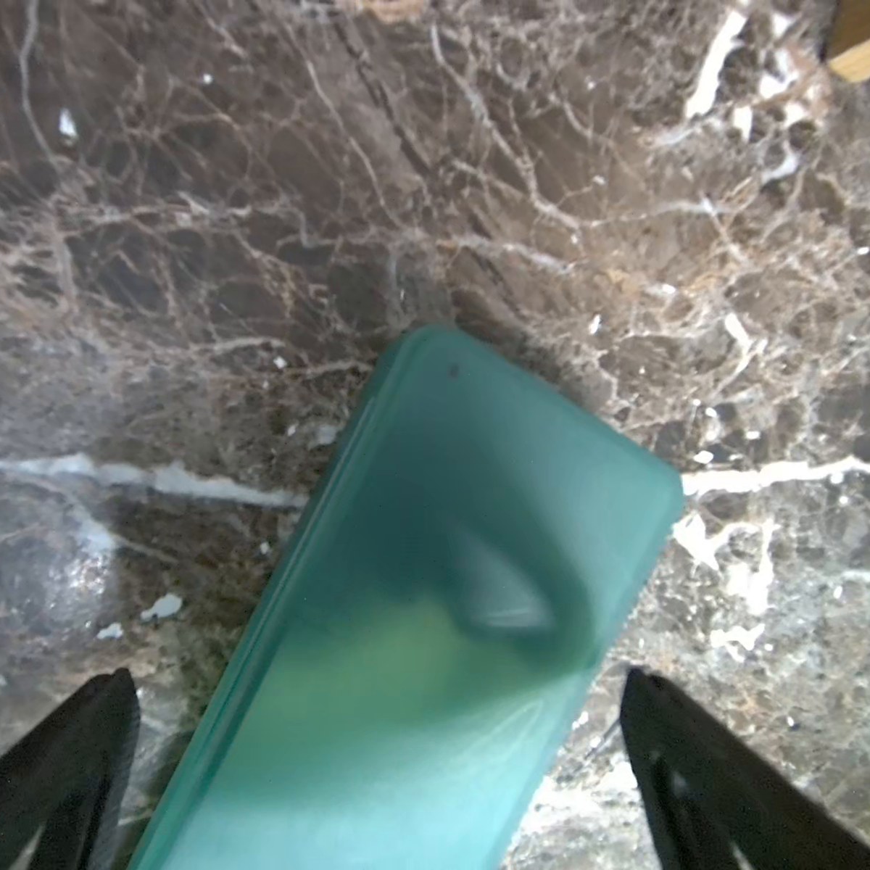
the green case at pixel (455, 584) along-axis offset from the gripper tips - 0.8 centimeters
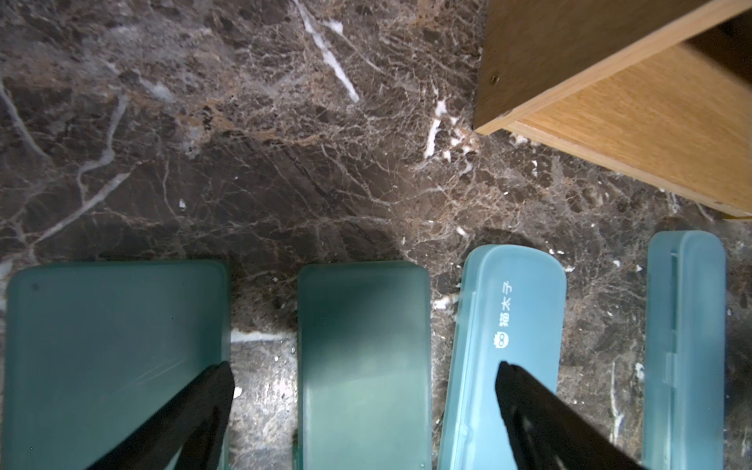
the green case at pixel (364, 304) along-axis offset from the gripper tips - 3.7 centimeters
